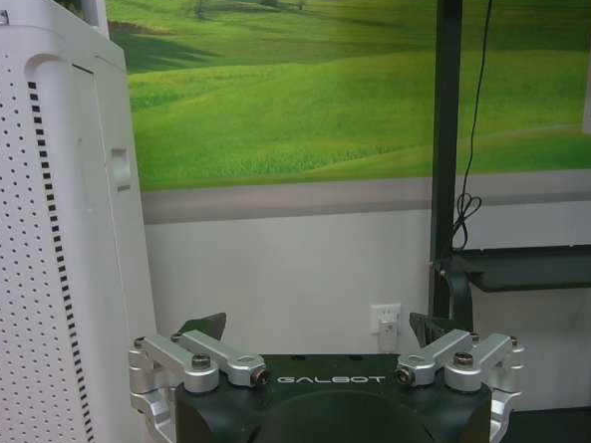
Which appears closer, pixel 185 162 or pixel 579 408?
pixel 185 162

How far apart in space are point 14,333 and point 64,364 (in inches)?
3.06

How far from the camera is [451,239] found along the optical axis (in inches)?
35.51

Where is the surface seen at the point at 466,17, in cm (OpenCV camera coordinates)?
(40.9, -48.7, 93.5)

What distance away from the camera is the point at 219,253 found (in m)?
1.02

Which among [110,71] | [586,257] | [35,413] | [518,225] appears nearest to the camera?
[35,413]

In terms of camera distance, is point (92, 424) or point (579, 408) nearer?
point (92, 424)

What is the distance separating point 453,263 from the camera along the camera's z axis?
2.905 feet

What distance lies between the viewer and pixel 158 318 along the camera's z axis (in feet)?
3.42

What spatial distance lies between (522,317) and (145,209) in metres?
1.07

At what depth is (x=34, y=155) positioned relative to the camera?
1.620ft

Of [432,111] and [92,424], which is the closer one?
[92,424]

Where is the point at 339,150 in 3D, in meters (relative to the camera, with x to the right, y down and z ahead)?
(0.109, -0.176, 0.982)

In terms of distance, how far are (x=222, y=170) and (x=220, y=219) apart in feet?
0.41

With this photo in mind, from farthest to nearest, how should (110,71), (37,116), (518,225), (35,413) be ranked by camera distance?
(518,225) > (110,71) > (35,413) > (37,116)

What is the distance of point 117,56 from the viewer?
70.1 centimetres

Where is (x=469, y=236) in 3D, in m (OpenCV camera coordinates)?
(0.465, 0.040, 1.039)

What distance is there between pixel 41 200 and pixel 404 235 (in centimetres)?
81.1

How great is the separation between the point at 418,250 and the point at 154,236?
686 millimetres

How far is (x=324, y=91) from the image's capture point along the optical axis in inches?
37.56

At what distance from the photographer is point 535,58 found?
96.0 centimetres

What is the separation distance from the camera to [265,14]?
0.92 metres

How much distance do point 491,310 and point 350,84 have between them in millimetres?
727
